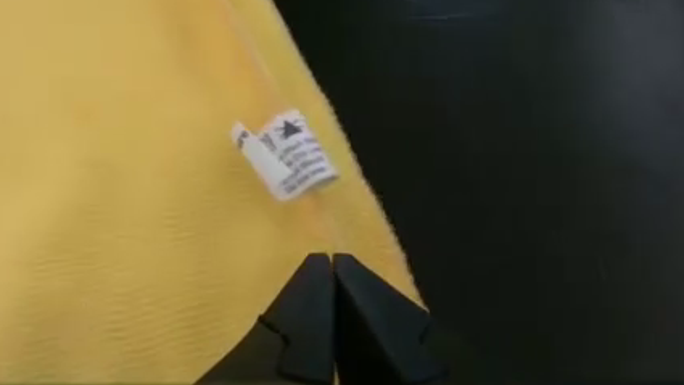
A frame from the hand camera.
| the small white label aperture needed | 18 millimeters |
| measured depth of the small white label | 134 millimeters |
